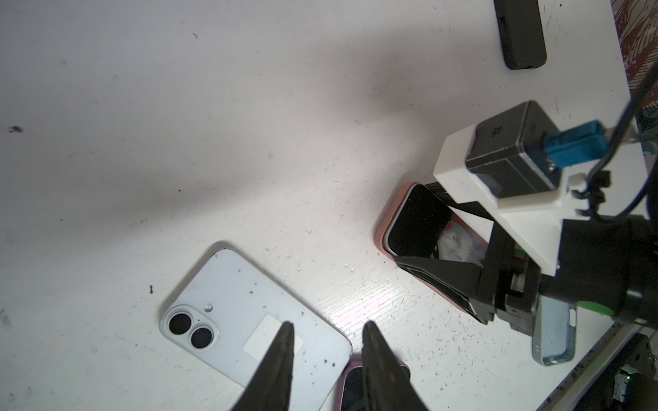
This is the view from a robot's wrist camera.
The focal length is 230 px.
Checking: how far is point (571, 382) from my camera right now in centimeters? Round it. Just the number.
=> 32
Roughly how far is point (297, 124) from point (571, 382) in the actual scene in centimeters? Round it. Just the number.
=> 49
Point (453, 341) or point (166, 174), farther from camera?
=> point (453, 341)
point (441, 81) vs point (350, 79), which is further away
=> point (441, 81)
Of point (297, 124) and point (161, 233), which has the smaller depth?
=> point (161, 233)
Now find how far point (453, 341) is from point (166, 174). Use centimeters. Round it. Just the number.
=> 32
